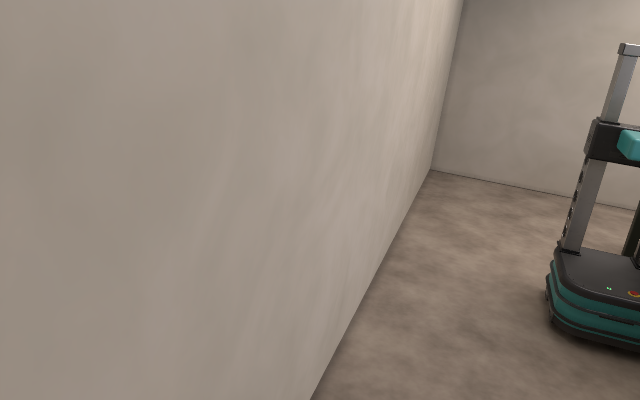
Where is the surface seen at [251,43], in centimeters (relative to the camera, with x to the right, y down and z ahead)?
(-10.1, -23.2, 78.9)

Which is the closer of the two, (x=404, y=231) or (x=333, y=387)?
(x=333, y=387)

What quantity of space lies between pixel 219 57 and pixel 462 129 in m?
4.218

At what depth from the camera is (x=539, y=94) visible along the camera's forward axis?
4398 millimetres

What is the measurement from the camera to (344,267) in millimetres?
1889

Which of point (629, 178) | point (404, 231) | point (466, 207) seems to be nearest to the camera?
point (404, 231)

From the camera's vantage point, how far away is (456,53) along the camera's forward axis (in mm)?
4505

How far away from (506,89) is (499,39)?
41.2cm

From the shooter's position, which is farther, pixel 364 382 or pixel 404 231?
pixel 404 231

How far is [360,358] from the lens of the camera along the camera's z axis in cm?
208.9

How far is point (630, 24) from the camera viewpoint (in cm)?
406.1

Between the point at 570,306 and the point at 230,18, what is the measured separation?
218.3 centimetres

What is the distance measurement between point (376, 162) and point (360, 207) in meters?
0.220

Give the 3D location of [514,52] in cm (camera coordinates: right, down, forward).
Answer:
(159.3, -120.8, 436.5)

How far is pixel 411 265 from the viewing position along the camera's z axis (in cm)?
293.5

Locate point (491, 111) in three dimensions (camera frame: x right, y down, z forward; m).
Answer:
(1.464, -0.756, 4.552)

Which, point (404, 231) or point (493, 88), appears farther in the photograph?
point (493, 88)

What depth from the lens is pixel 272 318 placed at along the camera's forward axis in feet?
3.909

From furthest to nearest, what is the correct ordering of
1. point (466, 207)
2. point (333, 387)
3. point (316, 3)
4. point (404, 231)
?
point (466, 207), point (404, 231), point (333, 387), point (316, 3)

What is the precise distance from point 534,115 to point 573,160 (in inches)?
19.67

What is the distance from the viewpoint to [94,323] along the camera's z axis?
0.573 metres

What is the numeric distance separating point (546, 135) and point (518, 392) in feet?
9.835

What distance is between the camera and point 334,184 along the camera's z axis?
4.844 feet
